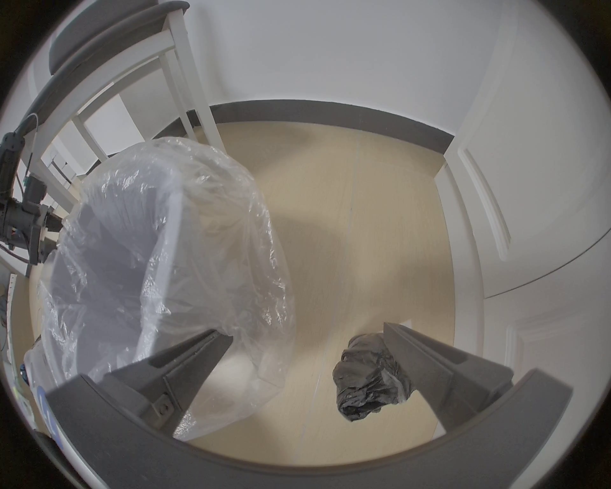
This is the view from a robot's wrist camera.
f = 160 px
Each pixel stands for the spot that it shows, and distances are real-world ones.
**Question:** What is the direct line distance between the spot at column 403, row 249 and the spot at column 350, row 359? Roughly is fine.
**Answer:** 26 cm

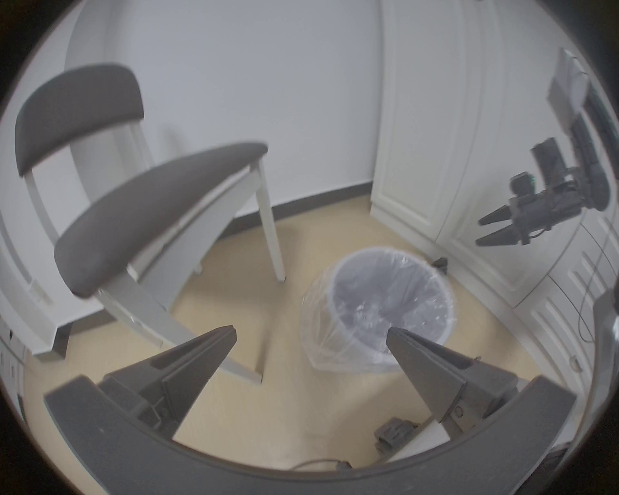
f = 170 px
**Question:** What is the direct line distance between the spot at column 316, row 392 and the spot at column 293, row 114? Roughly is fine.
**Answer:** 97 cm

